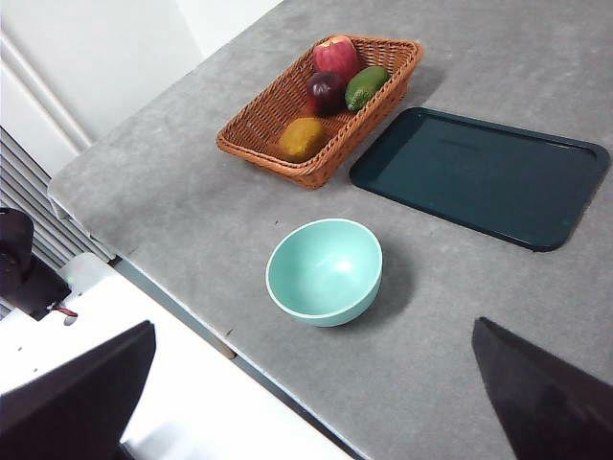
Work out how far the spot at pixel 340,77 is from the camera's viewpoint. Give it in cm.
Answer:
63
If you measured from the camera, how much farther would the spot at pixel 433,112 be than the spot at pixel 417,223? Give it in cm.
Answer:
11
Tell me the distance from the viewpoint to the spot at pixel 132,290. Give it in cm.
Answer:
56
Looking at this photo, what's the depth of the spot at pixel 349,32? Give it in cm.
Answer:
84
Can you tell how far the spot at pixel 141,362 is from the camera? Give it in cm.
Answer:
11
